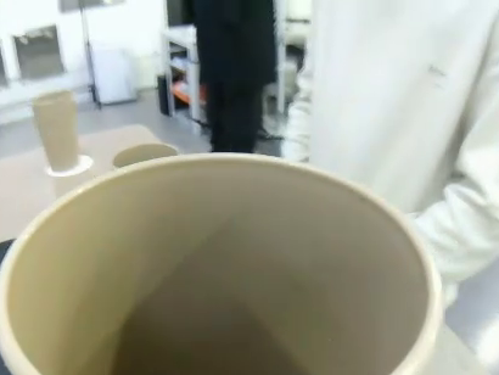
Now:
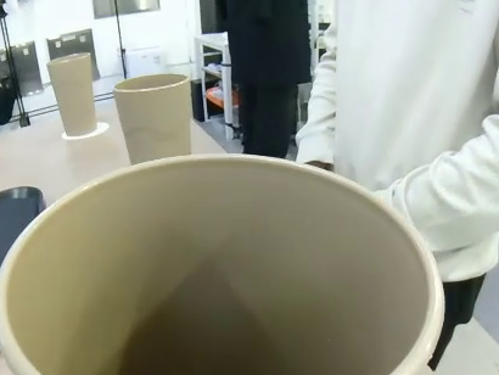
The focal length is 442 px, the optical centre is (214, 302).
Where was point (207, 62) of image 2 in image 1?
[173, 57]
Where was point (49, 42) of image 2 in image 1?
[15, 38]
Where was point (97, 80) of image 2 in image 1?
[64, 75]
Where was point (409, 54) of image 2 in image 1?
[382, 122]
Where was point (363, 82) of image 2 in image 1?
[337, 141]
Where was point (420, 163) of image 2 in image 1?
hidden
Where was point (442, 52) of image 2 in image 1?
[413, 124]
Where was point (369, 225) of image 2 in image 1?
on the gripper
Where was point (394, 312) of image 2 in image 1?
on the gripper
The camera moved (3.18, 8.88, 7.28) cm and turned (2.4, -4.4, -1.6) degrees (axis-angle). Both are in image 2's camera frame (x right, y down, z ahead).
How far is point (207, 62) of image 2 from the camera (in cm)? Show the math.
Match in image 1: (173, 57)
Lens distortion: too large to triangulate
Depth by eye ≈ 321.1 cm
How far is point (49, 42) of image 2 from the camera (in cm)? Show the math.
Match in image 1: (15, 38)
Lens distortion: too large to triangulate
Depth by eye ≈ 328.1 cm
